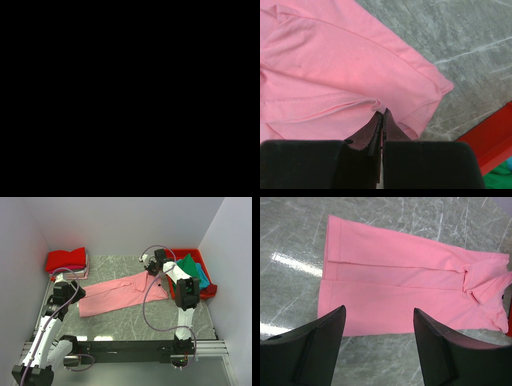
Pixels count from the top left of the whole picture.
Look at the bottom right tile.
Operator: From this vantage point, how far off is the pink t-shirt at [409, 275] in cm?
Robot: about 37.8 cm
Operator: Of the spot at [363, 379] and the spot at [504, 258], which lies nearer to the camera?
Robot: the spot at [363, 379]
Operator: Estimate the distance between the camera and the spot at [366, 254]. Give it in cm.
Robot: about 33.0 cm
Operator: In this picture, how far from the camera is the spot at [454, 217] in cm?
Robot: about 44.9 cm
Operator: Please report the distance between the lens and the spot at [467, 256]. Give it in cm.
Robot: about 46.4 cm
